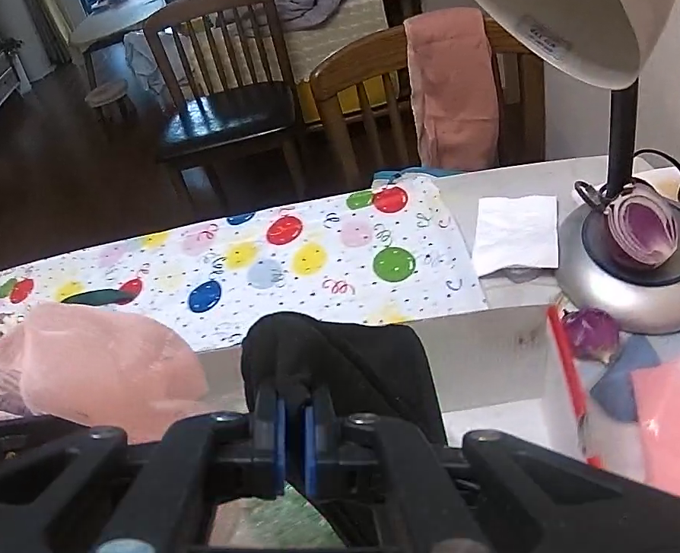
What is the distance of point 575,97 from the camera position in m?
0.90

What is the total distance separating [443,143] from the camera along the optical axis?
1.07 meters

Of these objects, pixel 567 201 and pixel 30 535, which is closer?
pixel 30 535

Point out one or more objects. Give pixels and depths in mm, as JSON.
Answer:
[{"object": "balloon-print cloth", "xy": [232, 265], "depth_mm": 627}]

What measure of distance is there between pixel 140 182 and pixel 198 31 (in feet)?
2.95

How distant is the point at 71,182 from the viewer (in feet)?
8.50

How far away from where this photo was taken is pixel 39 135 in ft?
10.57

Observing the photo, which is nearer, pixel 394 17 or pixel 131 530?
pixel 131 530

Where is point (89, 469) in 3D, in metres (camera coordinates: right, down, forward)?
(-0.036, 0.029, 0.074)

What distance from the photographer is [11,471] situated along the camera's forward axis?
0.226 ft

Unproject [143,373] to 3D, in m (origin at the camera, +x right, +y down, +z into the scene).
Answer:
(-0.067, 0.034, 0.185)

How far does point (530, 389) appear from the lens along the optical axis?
41.4 centimetres

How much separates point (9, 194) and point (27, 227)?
51.6 centimetres

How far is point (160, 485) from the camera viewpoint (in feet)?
0.23

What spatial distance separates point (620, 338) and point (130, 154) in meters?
2.62

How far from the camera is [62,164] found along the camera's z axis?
2777mm

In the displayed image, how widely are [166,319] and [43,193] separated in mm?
2449

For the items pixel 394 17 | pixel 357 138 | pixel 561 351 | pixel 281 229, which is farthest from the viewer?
pixel 357 138
